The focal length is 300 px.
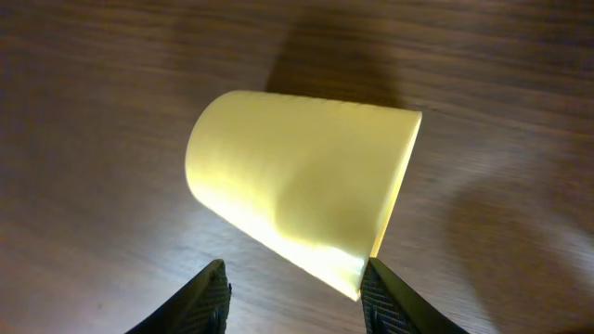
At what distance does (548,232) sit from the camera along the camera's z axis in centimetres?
14.3

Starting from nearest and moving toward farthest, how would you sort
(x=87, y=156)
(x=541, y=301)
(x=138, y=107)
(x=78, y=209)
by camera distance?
1. (x=541, y=301)
2. (x=138, y=107)
3. (x=87, y=156)
4. (x=78, y=209)

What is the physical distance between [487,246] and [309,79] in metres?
0.13

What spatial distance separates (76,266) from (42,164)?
0.11 metres

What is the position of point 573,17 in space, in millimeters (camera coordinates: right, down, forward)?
(103, -56, 112)

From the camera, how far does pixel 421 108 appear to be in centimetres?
14.0

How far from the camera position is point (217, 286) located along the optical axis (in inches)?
3.27

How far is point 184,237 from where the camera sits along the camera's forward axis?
0.22 metres

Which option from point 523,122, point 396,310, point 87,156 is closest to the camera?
point 396,310

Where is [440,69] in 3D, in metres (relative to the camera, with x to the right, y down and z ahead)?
(0.062, -0.043, 0.131)

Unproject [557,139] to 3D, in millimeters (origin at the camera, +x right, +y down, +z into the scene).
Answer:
(111, -12, 128)

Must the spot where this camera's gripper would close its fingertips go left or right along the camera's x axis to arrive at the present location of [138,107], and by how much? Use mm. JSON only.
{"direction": "left", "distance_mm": 100}

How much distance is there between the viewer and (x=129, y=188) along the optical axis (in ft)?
0.73

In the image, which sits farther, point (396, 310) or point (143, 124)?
point (143, 124)

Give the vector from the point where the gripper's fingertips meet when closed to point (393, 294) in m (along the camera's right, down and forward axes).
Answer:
(0.023, -0.005, -0.027)

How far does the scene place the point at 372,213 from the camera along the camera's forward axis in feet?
0.28

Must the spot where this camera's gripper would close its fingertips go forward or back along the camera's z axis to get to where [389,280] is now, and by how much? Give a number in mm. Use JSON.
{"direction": "back", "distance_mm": 20}

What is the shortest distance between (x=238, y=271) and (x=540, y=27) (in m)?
0.22

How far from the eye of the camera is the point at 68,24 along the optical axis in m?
0.18

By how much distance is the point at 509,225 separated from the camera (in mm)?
148

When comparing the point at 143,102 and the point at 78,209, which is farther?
the point at 78,209

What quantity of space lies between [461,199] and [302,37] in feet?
0.37

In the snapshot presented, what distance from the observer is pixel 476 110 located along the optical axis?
13.3cm

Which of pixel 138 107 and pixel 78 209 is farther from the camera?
pixel 78 209

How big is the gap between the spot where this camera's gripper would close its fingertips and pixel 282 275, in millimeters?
119

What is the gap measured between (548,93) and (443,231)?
7.9 cm
